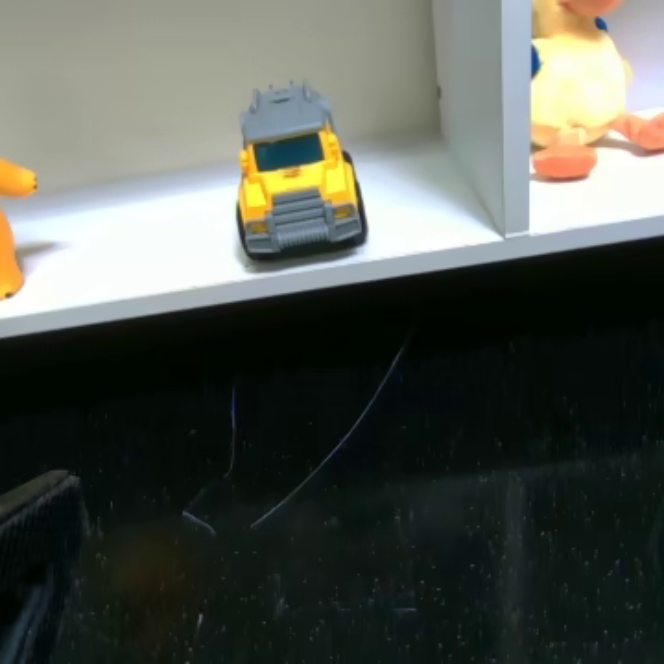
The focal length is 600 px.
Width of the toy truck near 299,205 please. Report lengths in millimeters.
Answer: 54 mm
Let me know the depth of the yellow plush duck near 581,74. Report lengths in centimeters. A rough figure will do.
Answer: 32 cm
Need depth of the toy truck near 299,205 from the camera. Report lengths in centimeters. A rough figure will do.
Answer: 28 cm
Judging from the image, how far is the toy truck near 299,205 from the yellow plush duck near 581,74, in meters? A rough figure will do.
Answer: 0.18 m
